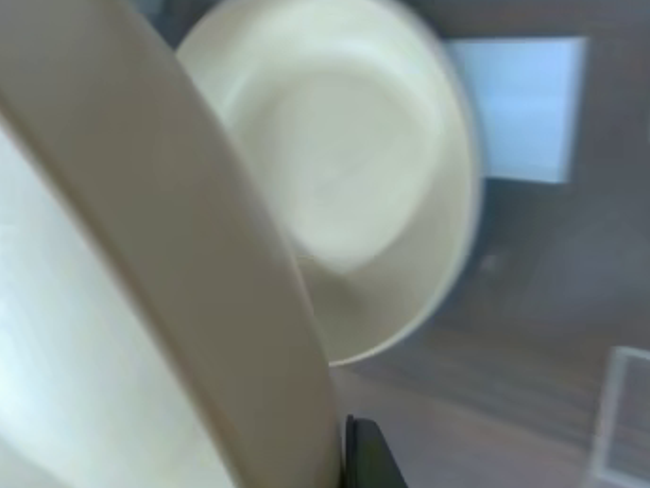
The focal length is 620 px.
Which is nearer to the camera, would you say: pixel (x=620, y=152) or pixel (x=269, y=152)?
Pixel (x=620, y=152)
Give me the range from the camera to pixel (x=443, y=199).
Roughly 30.5 cm
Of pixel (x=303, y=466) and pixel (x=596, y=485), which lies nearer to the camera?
Pixel (x=303, y=466)
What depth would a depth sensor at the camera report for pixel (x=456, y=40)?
Roughly 33.8 cm
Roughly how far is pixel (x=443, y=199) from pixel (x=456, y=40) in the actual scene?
Roughly 9.7 cm
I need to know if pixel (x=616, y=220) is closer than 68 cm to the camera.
Yes
